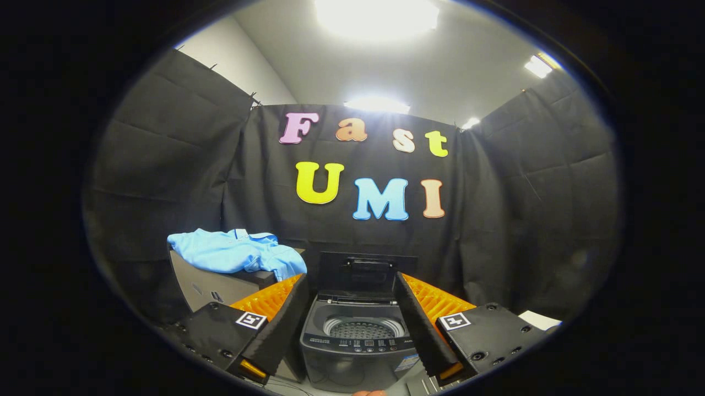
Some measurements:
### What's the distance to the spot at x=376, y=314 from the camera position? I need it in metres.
0.582 metres

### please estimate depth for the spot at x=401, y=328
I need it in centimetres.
51.7 centimetres

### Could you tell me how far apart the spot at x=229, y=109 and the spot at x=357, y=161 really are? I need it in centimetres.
109.6 centimetres

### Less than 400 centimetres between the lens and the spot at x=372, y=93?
yep

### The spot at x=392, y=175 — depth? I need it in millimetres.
1197 millimetres

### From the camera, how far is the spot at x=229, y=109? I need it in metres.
0.883 metres

